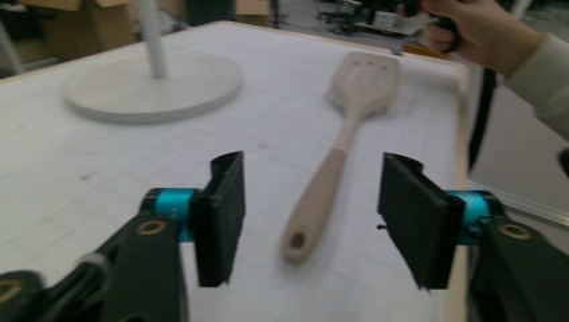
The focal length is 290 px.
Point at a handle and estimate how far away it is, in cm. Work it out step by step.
Pixel: (309, 218)
Edges: (301, 199), (329, 213)
Size in the image = √((329 − 301)² + (213 − 199)²) = 31 px
True size ≈ 2.1 cm
Distance = focal length × true size / size in the image = 290 × 2.1 / 31 = 19.6 cm
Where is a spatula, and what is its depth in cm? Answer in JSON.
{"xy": [364, 83], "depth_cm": 34.8}
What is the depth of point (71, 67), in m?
0.41
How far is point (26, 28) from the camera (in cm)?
193.2
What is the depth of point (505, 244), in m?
0.06
